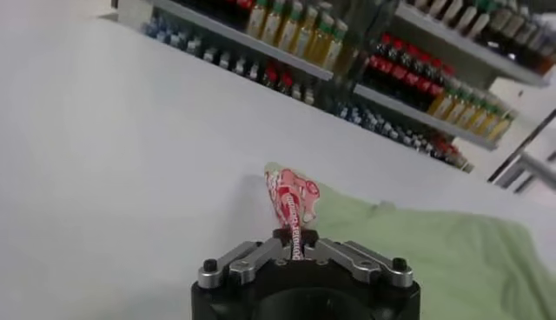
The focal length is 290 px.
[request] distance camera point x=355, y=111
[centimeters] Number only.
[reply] 152.1
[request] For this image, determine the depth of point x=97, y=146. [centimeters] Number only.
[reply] 24.5
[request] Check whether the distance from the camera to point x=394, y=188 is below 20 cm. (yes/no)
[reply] no
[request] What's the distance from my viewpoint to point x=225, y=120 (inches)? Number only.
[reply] 14.7
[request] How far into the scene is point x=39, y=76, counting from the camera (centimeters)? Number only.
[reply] 28.7
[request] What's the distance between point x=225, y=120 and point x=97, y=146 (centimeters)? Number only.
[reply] 16.1
